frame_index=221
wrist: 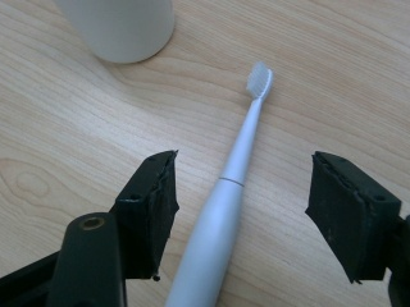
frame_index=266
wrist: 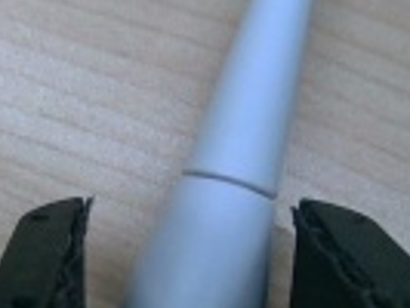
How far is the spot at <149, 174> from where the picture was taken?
roughly 4.8 in
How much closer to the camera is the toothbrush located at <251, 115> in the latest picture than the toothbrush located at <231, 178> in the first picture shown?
2.4 in
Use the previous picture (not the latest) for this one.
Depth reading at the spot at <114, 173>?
roughly 7.2 in
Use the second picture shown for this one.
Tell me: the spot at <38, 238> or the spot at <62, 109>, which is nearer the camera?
the spot at <38, 238>
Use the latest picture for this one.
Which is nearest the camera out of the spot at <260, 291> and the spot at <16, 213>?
the spot at <260, 291>
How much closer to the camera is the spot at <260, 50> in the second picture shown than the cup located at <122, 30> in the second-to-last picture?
2.7 in
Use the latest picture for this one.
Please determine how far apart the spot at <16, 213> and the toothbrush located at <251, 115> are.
roughly 1.8 in
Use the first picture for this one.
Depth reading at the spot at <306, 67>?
roughly 7.7 in
